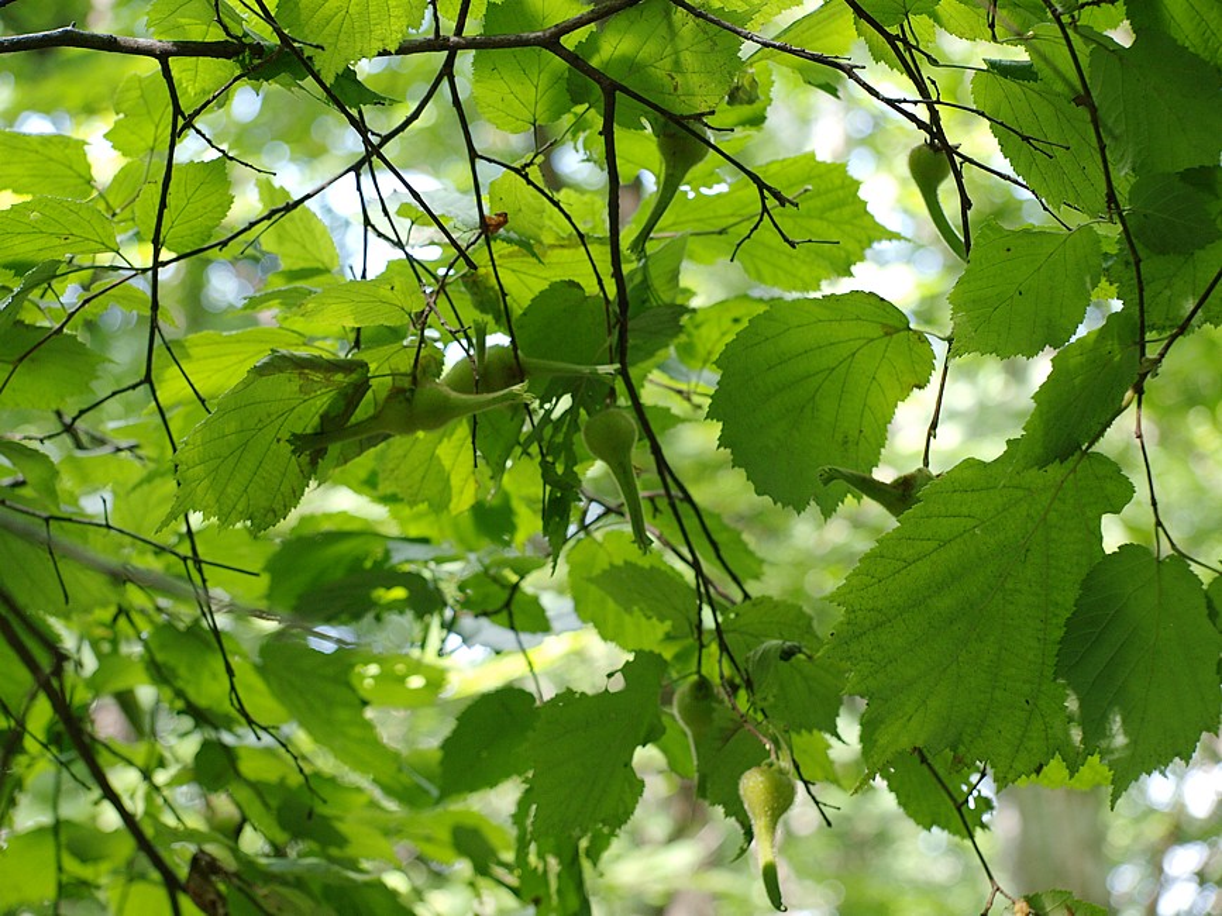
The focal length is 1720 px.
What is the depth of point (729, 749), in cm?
51.0
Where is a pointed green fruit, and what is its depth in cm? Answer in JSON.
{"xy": [513, 371], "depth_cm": 46.1}
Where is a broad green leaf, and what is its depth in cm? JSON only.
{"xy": [976, 613], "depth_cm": 42.6}
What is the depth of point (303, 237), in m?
0.60
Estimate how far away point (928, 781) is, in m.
0.54
